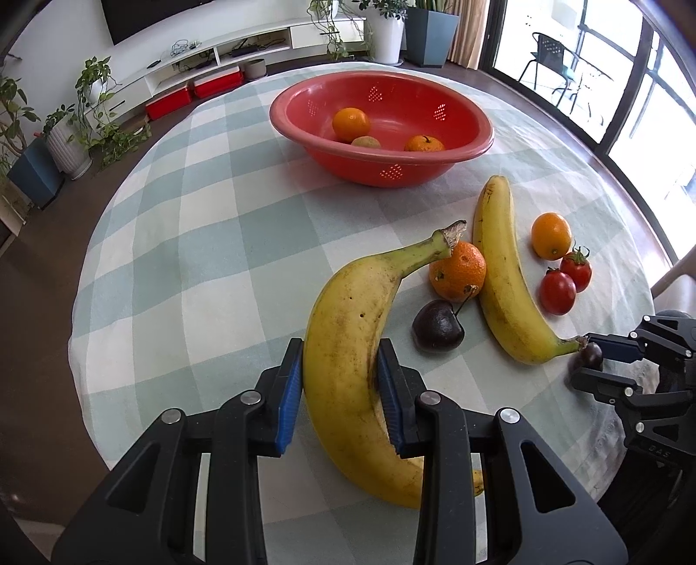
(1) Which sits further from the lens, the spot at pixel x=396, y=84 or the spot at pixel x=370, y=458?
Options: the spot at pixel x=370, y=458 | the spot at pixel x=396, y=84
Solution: the spot at pixel x=396, y=84
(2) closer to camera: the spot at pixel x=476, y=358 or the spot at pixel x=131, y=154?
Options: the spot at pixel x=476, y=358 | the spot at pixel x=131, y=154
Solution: the spot at pixel x=476, y=358
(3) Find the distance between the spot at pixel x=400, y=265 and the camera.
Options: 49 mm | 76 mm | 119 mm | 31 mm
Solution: 119 mm
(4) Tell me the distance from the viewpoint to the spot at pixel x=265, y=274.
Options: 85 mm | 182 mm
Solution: 182 mm
